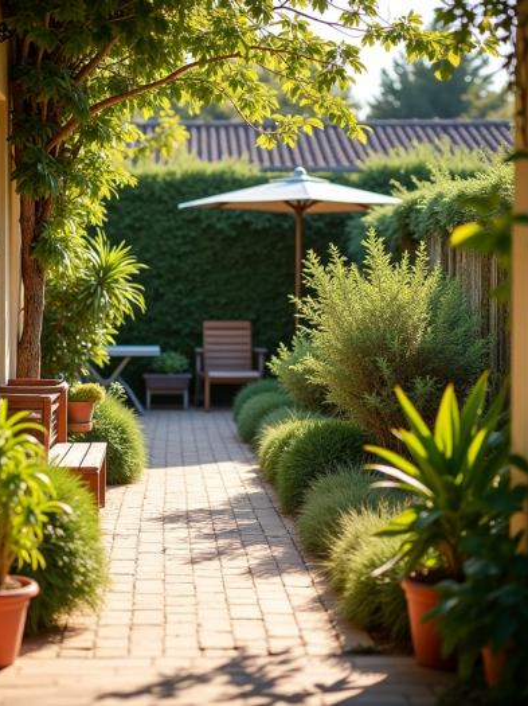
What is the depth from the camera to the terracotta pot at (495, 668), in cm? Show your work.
Edges: (488, 644), (491, 687)
True size parallel to the image plane ≈ 14.9 cm
Apparent size = √((491 - 488)² + (687 - 644)²) = 43 px
Focal length ≈ 1070 px
Distance = focal length · true size / apparent size = 1070 · 14.9 / 43 = 370.8 cm
